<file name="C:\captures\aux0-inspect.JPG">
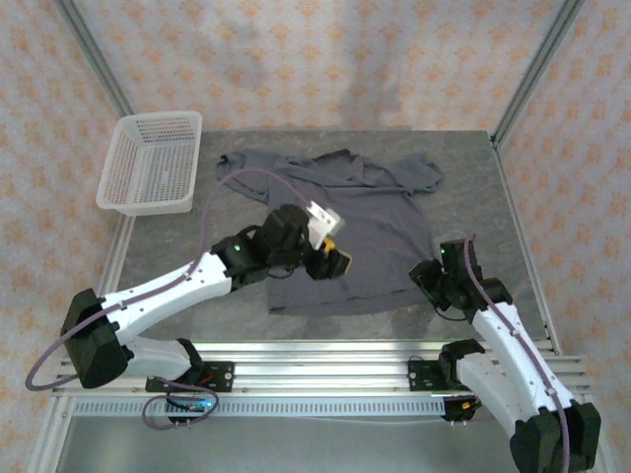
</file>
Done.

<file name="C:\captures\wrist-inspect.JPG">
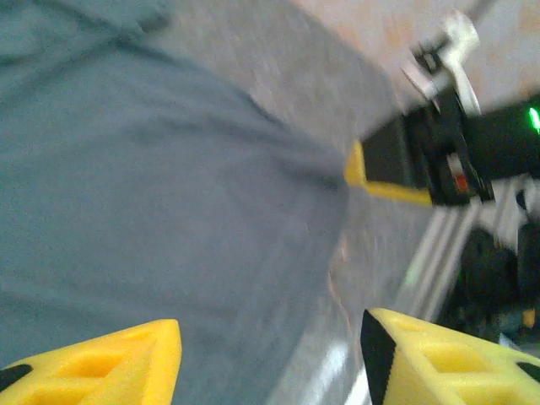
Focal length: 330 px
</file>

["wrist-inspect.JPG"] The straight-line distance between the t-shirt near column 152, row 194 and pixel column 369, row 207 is 10.0 inches.
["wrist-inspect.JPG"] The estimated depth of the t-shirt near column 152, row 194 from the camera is 12.9 inches.
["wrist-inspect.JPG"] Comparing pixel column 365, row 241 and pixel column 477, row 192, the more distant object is pixel column 365, row 241.
